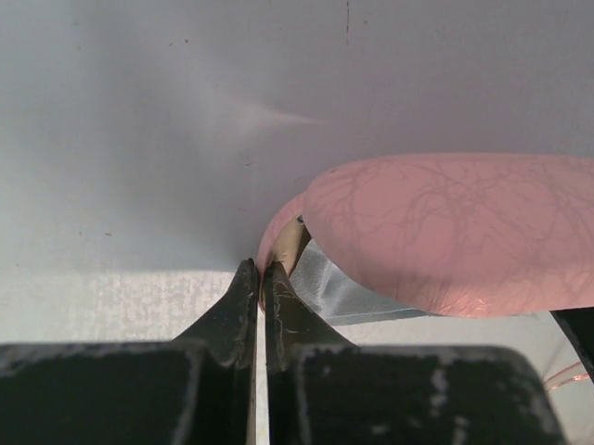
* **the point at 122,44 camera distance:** 11.0cm
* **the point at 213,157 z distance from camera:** 13.2cm
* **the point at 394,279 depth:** 10.6cm
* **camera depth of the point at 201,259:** 14.5cm
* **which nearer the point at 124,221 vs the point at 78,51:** the point at 78,51
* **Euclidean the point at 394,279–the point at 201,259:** 7.2cm
